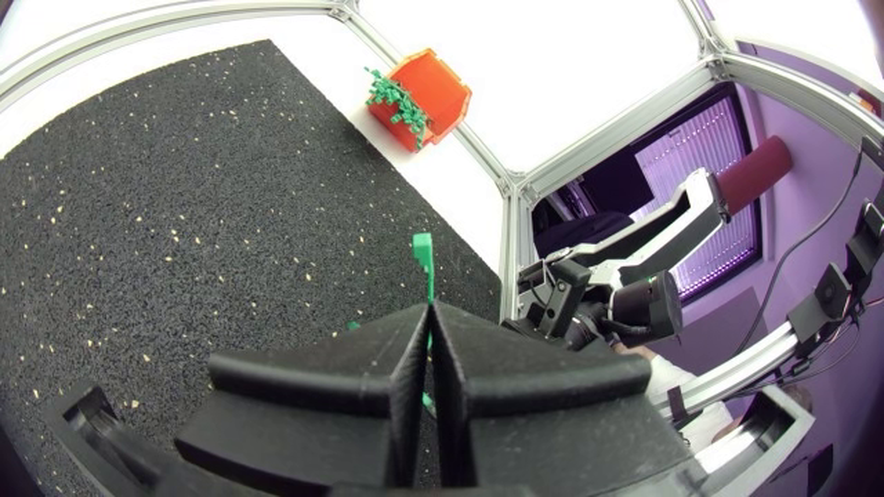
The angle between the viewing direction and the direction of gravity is 59°.
